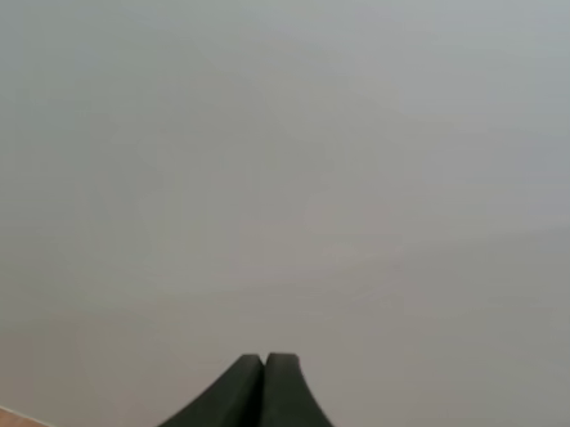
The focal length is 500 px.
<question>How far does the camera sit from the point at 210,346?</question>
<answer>Looking through the camera, the point at 210,346 is about 448 mm away.</answer>
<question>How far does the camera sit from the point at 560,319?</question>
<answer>Looking through the camera, the point at 560,319 is about 357 mm away.</answer>
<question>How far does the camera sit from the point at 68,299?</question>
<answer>Looking through the camera, the point at 68,299 is about 462 mm away.</answer>
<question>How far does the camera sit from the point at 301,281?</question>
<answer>Looking through the camera, the point at 301,281 is about 394 mm away.</answer>
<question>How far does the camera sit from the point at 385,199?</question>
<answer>Looking through the camera, the point at 385,199 is about 348 mm away.</answer>
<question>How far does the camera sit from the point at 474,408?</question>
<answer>Looking through the camera, the point at 474,408 is about 411 mm away.</answer>
